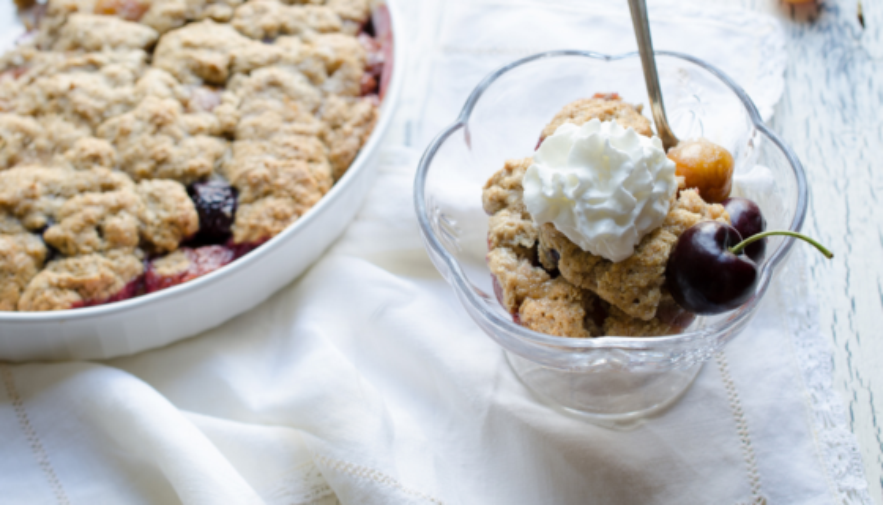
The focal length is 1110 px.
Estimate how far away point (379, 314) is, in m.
0.377
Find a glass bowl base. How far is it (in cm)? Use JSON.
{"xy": [604, 390], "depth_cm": 35.8}
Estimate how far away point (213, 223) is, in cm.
36.9
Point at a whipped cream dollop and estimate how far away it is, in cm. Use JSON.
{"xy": [599, 187], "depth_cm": 30.0}
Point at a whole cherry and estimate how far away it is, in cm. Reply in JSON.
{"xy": [716, 267], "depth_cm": 28.7}
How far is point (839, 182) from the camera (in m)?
0.401
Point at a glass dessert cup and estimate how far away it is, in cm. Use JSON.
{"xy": [516, 136], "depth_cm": 39.0}
